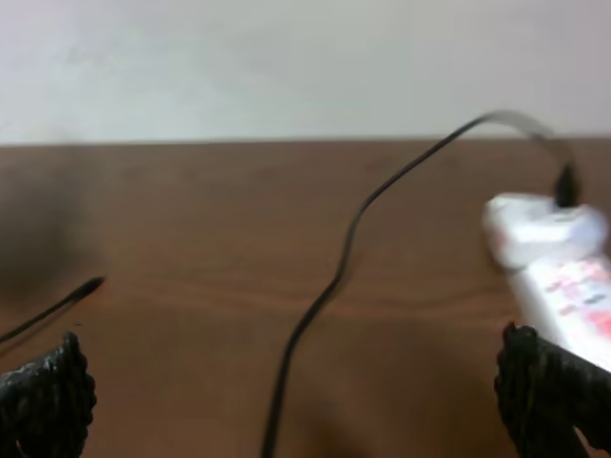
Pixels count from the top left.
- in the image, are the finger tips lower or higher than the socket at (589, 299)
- In the image, the finger tips appear lower than the socket at (589, 299).
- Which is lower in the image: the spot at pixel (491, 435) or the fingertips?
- The spot at pixel (491, 435) is lower in the image.
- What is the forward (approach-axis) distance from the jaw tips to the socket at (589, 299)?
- Looking down the gripper's axis, the fingertips are behind the socket at (589, 299) by 16 centimetres.
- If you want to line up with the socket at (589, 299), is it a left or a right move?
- Aligning the TCP with the socket at (589, 299) requires a shift to the right.
